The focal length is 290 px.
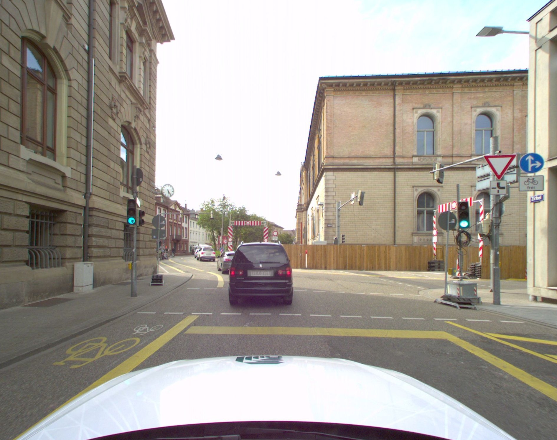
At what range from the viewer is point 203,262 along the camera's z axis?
101ft

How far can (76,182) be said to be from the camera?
9534 millimetres

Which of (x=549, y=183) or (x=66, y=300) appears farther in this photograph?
(x=549, y=183)

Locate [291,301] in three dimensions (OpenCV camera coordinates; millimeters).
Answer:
(295, 2079, 7285)

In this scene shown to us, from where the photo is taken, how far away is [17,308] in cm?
633

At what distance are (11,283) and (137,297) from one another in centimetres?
309

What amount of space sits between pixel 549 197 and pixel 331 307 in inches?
287

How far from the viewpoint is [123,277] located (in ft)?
40.0

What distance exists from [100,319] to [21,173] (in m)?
4.77

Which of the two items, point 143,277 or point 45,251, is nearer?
point 45,251

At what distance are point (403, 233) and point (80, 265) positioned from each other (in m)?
27.1

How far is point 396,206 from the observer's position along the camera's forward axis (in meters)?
28.8

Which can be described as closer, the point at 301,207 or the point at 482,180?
the point at 482,180

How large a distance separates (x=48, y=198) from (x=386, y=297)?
1093 cm

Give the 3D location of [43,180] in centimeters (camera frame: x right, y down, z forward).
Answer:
(-703, -117, 810)

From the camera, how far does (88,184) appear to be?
33.1 feet

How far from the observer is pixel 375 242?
2856cm

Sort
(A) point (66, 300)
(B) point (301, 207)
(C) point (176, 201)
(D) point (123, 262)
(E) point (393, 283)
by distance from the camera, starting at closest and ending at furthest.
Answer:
(A) point (66, 300) → (D) point (123, 262) → (E) point (393, 283) → (B) point (301, 207) → (C) point (176, 201)

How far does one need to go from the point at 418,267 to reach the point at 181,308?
69.2ft

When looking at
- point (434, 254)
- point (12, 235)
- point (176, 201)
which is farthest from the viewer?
point (176, 201)

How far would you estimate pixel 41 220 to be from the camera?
8.16 meters

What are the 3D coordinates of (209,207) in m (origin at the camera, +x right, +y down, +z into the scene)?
(-13.81, -2.21, 55.43)

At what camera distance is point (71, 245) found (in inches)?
352
